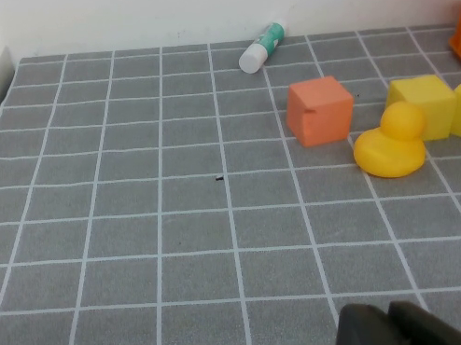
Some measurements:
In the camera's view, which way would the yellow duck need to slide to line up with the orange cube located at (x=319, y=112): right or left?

left

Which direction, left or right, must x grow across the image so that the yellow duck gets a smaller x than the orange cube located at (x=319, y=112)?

left

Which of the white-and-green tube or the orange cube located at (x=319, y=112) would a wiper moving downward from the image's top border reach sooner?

the white-and-green tube

